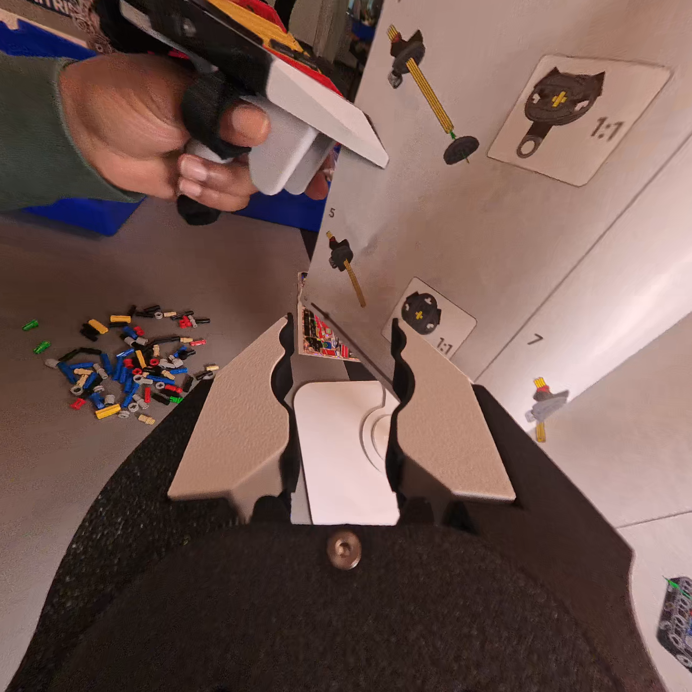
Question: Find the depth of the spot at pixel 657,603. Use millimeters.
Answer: 123 mm

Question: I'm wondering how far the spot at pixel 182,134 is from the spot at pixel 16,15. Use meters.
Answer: 0.780 m

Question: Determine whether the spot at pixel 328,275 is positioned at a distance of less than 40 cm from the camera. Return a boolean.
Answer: true

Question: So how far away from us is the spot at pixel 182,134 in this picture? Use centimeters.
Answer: 17.1 cm

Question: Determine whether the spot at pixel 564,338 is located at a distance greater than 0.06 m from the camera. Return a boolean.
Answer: true

